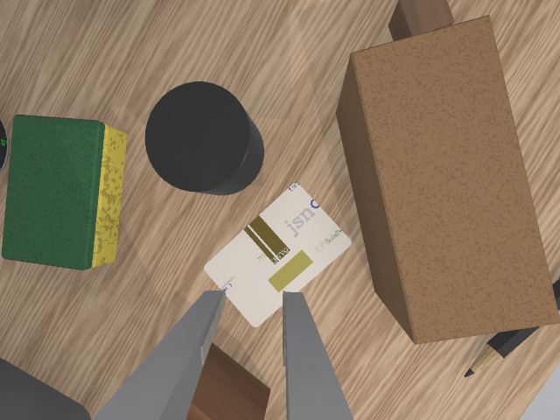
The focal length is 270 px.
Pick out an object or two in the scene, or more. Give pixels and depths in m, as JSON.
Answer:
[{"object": "cylinder", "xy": [203, 140], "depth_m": 0.141}, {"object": "block", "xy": [419, 17], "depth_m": 0.147}, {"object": "box", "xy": [444, 186], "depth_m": 0.102}, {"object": "card", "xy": [276, 254], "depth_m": 0.179}, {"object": "sponge", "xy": [63, 192], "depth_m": 0.167}, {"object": "pencil", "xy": [506, 342], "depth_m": 0.154}]

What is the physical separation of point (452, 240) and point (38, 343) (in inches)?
10.83

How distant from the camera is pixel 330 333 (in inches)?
6.91

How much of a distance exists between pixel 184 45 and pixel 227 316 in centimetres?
18.6

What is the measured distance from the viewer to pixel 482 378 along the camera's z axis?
16.5 centimetres

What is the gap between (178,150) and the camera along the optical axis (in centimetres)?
14.3

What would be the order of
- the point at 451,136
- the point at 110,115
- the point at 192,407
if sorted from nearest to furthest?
the point at 451,136, the point at 192,407, the point at 110,115

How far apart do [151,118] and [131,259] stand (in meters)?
0.10

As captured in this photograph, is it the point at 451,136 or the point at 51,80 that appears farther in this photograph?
the point at 51,80

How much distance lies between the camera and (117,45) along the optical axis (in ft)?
0.63

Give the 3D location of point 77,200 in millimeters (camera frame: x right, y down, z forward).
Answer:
(-123, -6, 166)

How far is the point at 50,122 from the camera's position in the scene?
168 millimetres

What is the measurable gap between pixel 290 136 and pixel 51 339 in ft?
0.74

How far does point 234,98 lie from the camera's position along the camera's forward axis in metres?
0.14

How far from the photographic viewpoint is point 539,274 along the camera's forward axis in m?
0.10

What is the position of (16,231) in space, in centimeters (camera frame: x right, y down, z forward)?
(-16.5, 1.3, 17.1)

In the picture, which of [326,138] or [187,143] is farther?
[326,138]

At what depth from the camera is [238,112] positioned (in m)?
0.14
